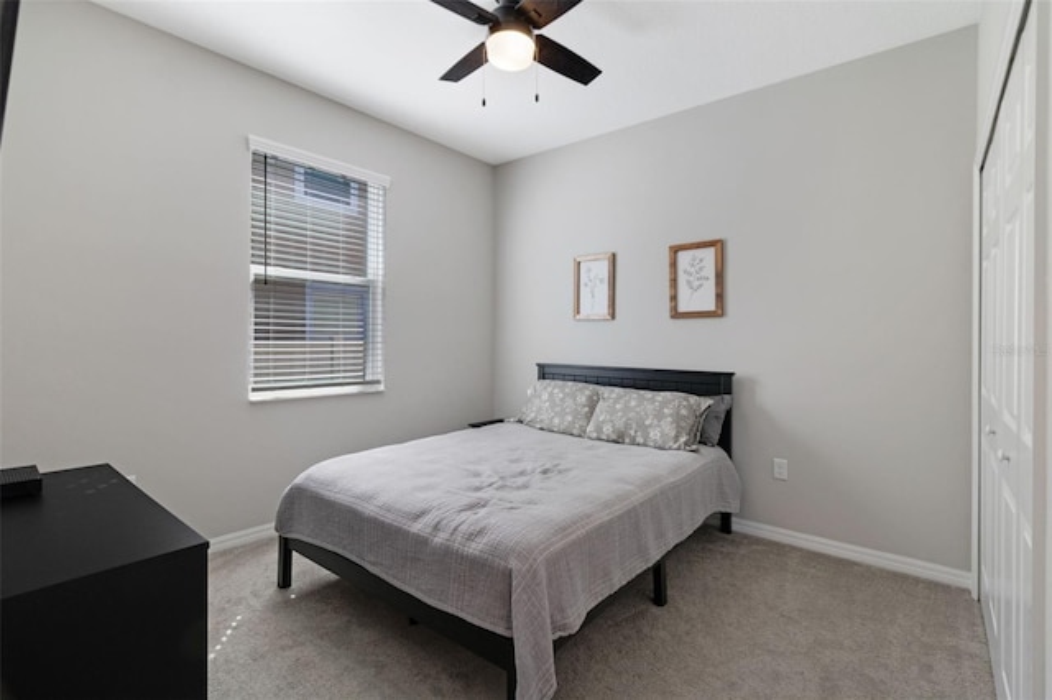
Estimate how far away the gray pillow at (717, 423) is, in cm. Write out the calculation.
Endpoints: (721, 394), (710, 446)
True size ≈ 32.8 cm
Apparent size = √((721 − 710)² + (446 − 394)²) = 53 px
Focal length ≈ 510 px
Depth = focal length × true size / apparent size = 510 × 32.8 / 53 = 315.6 cm
